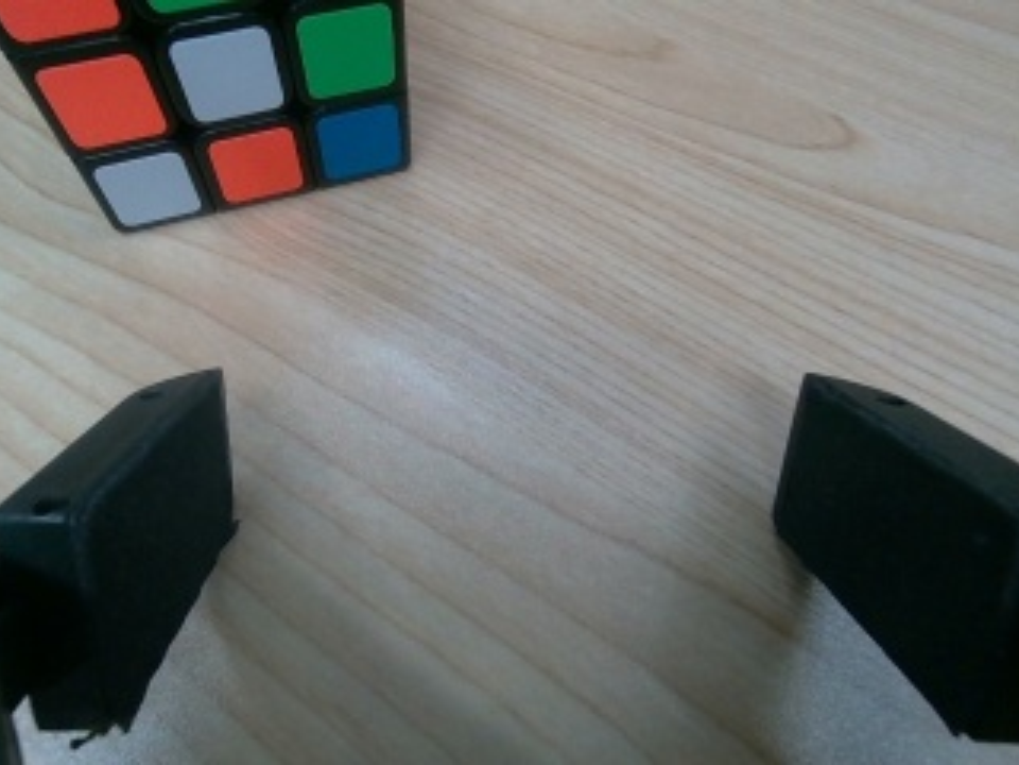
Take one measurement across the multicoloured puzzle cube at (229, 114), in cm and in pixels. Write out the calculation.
Physical span ≈ 5.5 cm
Opposite edges: (46, 114), (406, 114)
Apparent span = 406 - 46 = 360 px
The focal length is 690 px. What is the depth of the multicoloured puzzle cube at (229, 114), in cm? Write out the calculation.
Depth = focal length * physical span / apparent span = 690 * 5.5 / 360 = 10.5 cm
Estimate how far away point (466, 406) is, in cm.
10.9
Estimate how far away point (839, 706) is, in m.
0.089
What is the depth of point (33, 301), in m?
0.119
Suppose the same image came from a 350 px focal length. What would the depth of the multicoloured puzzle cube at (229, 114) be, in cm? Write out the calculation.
Depth = focal length * physical span / apparent span = 350 * 5.5 / 360 = 5.3 cm
